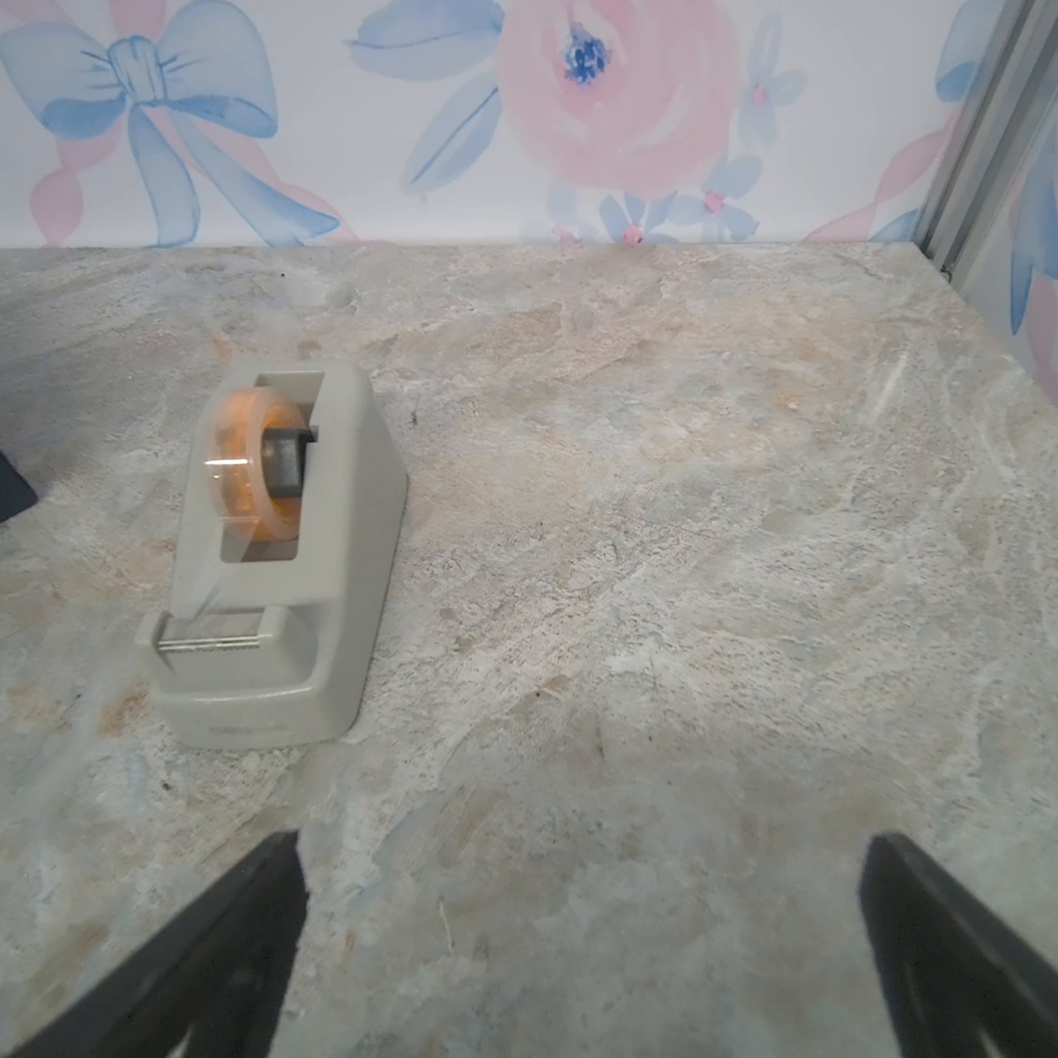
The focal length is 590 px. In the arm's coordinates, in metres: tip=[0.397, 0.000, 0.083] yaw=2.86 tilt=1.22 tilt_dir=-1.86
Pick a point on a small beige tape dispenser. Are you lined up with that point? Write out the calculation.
Small beige tape dispenser: pixel (257, 651)
Spot straight below the gripper: (572, 959)
Gap right in the picture ≈ -0.082 m
Gap up in the picture ≈ 0.056 m
Picture right, in the arm's axes = (cos(yaw), sin(yaw)) = (cos(2.86), sin(2.86)) = (-0.961, 0.278)
Picture up, in the arm's axes = (-sin(yaw), cos(yaw)) = (-0.278, -0.961)
Move = gap right * picture right + gap up * picture up = -0.082 * (-0.961, 0.278) + 0.056 * (-0.278, -0.961) = (0.063, -0.077) m
Goal = tip + move = (0.397, 0.000) + (0.063, -0.077) = (0.460, -0.077) m
Distance to move = sqrt(0.063^2 + (-0.077)^2) = 0.099 m
Lined up (within 0.02 m)? 0.099 >= 0.02, so no
